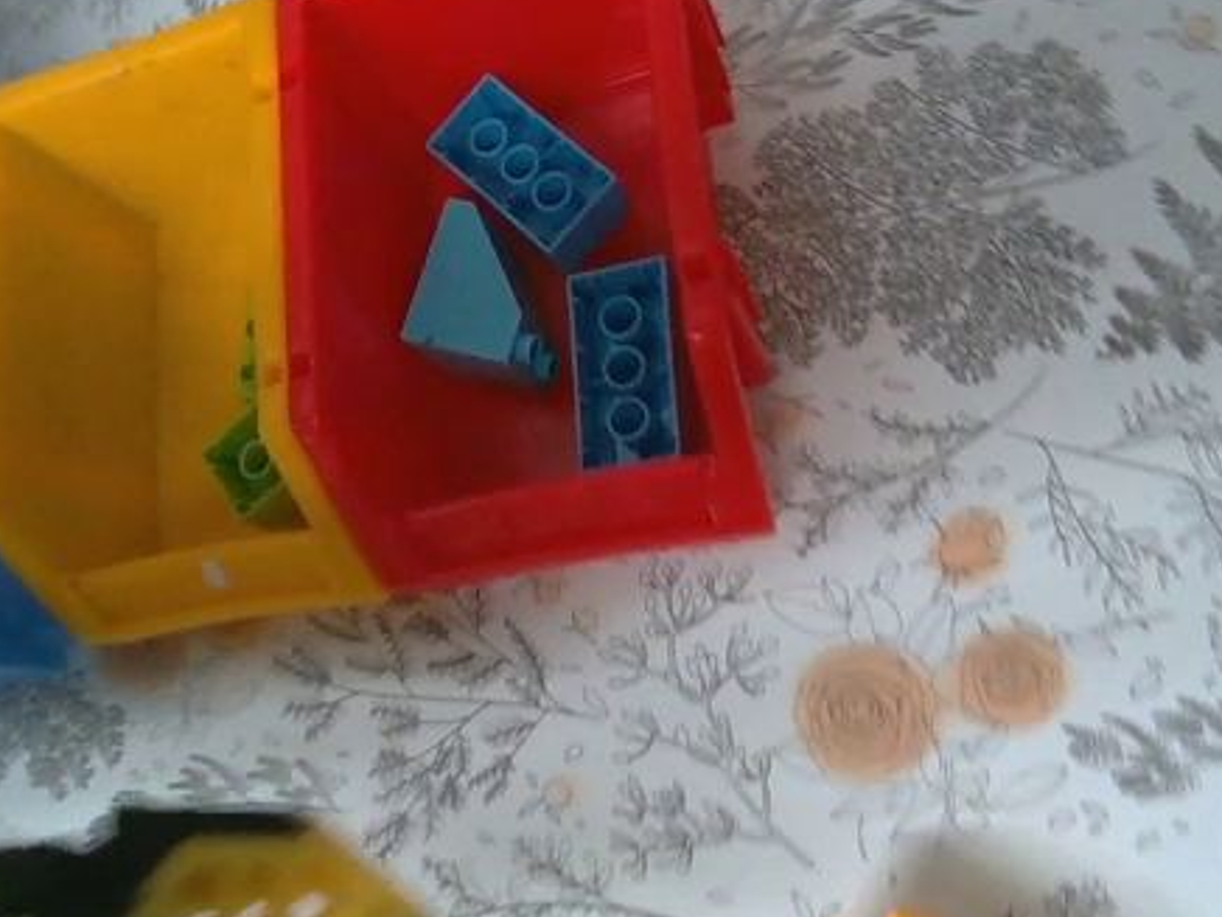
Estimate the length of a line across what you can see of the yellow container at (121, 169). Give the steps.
Real size ≈ 18.3 cm
Edge pixels: (81, 62), (185, 627)
Size in pixels = √((185 - 81)² + (627 - 62)²) = 574 px
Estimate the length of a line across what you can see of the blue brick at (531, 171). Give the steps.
Real size ≈ 3.1 cm
Edge pixels: (499, 209), (564, 135)
Size in pixels = √((564 - 499)² + (209 - 135)²) = 98 px
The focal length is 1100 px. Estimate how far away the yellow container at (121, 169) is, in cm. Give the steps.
Depth = focal length × real size / size in pixels = 1100 × 18.3 / 574 = 35.1 cm
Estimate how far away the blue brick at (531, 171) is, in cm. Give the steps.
Depth = focal length × real size / size in pixels = 1100 × 3.1 / 98 = 34.8 cm
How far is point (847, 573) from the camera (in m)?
0.322
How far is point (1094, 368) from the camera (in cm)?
30.8
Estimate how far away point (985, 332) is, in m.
0.319
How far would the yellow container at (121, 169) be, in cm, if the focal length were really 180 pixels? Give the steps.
Depth = focal length × real size / size in pixels = 180 × 18.3 / 574 = 5.7 cm
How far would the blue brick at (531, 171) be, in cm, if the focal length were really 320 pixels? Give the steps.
Depth = focal length × real size / size in pixels = 320 × 3.1 / 98 = 10.1 cm
